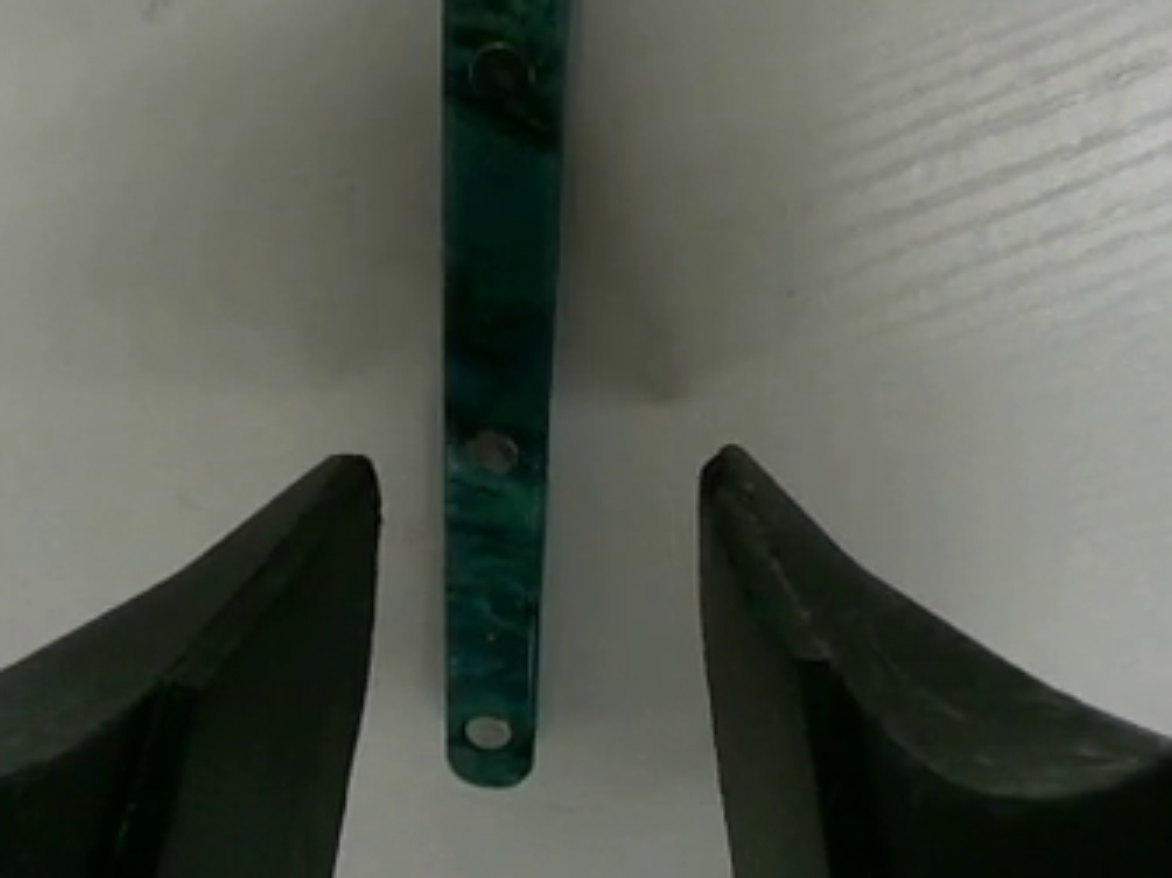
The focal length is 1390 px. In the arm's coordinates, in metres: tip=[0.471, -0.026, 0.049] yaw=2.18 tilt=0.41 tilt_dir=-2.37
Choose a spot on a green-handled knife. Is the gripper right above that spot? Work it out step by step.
Green-handled knife: at (502, 327)
Spot straight below the gripper: (545, 421)
Offset right in the picture ~ -0.004 m
Offset up in the picture ~ 0.012 m
Picture right, in the arm's axes = (cos(yaw), sin(yaw)) = (cos(2.18), sin(2.18)) = (-0.572, 0.820)
Picture up, in the arm's axes = (-sin(yaw), cos(yaw)) = (-0.820, -0.572)
Move = offset right * picture right + offset up * picture up = -0.004 * (-0.572, 0.820) + 0.012 * (-0.820, -0.572) = (-0.008, -0.010) m
New position = tip + move = (0.471, -0.026) + (-0.008, -0.010) = (0.463, -0.036) m
Length of the move = sqrt((-0.008)**2 + (-0.010)**2) = 0.013 m
Lined up (within 0.02 m)? 0.013 < 0.02, so yes
